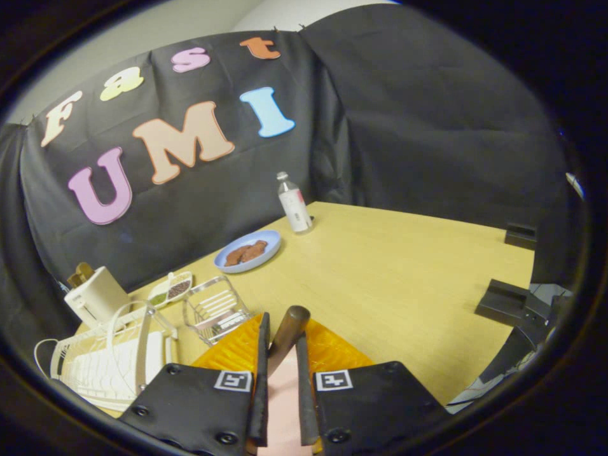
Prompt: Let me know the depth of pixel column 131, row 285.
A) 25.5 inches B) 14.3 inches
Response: A) 25.5 inches

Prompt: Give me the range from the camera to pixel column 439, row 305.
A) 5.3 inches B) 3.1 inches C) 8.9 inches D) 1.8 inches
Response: C) 8.9 inches

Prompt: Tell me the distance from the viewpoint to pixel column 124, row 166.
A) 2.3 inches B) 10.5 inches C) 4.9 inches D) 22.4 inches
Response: D) 22.4 inches

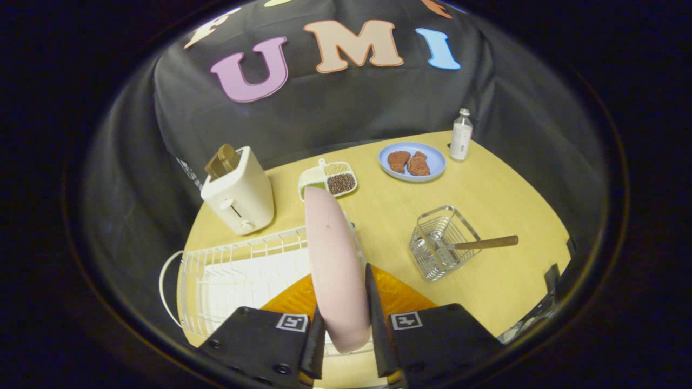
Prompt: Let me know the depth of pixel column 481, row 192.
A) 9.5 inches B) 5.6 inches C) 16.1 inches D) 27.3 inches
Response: C) 16.1 inches

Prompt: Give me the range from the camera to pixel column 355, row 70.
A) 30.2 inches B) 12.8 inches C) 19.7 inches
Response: C) 19.7 inches

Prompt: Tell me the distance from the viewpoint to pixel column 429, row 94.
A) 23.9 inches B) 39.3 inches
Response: A) 23.9 inches

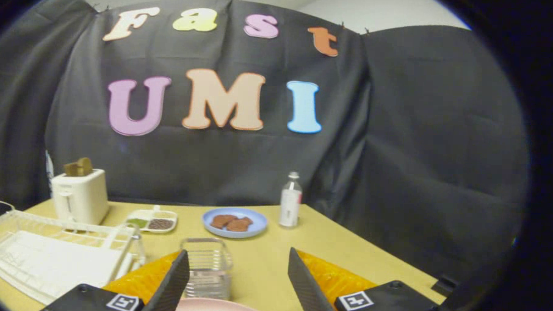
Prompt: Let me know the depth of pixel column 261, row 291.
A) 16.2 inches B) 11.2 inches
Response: B) 11.2 inches

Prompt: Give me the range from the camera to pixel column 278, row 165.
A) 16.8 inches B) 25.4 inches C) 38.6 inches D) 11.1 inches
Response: C) 38.6 inches

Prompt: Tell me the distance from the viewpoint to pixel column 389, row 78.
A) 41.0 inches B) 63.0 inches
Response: A) 41.0 inches

